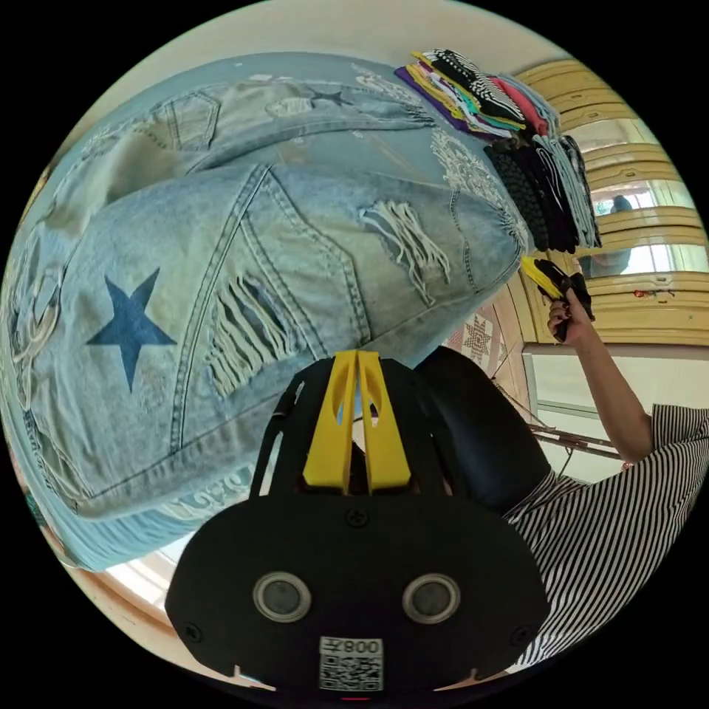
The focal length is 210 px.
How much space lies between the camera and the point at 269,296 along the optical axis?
175mm

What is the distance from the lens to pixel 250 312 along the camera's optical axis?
0.556 feet

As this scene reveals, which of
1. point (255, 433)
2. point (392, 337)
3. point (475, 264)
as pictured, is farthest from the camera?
point (475, 264)

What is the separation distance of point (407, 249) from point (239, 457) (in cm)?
29.1

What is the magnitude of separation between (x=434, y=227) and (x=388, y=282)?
0.142 m

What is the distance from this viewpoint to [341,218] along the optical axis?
200 millimetres

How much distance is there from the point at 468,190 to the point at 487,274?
0.237 meters

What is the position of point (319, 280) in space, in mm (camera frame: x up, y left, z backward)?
(79, 38, -193)

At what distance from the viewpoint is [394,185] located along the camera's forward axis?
23.9 cm

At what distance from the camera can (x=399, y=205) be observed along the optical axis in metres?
0.236

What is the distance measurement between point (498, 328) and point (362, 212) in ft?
5.759

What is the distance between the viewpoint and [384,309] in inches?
8.79

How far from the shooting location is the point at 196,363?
14.9 centimetres

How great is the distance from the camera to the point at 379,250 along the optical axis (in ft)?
0.726

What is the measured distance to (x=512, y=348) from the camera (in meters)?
1.646

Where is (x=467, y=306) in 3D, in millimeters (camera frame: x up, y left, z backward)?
(81, -163, -280)

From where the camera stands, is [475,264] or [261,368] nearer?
[261,368]

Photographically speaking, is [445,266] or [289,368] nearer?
[289,368]

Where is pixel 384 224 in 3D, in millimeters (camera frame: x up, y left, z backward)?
(169, -32, -224)

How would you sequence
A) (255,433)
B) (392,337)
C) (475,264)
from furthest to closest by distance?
(475,264) > (392,337) > (255,433)

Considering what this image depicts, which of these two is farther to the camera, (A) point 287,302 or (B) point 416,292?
(B) point 416,292

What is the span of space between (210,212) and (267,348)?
5.90 inches

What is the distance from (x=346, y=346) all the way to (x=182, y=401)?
16.3 centimetres
